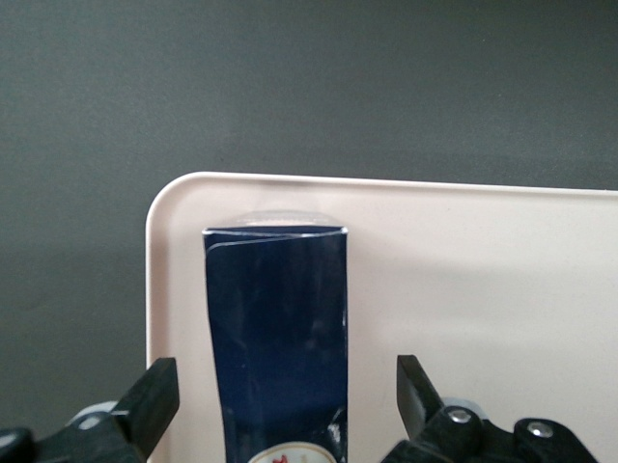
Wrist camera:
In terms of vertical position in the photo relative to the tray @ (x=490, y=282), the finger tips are further down.
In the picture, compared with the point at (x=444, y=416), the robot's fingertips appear higher.
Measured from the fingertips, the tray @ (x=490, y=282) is 14.5 cm away.
